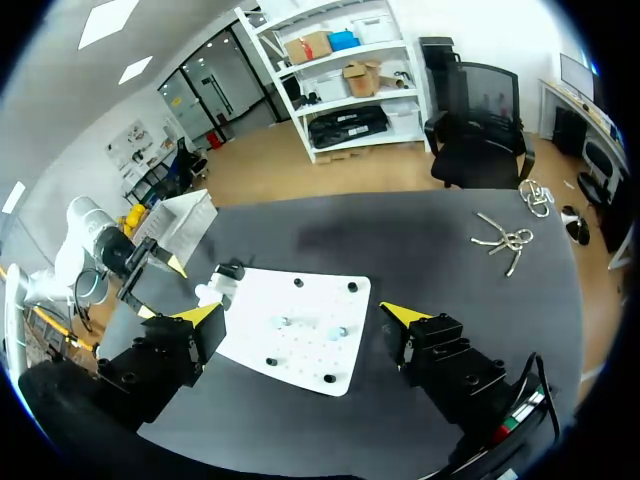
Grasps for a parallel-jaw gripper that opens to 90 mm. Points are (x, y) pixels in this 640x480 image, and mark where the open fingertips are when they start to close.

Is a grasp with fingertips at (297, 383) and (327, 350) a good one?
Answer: No

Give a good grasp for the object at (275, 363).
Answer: [[269, 372], [277, 352]]

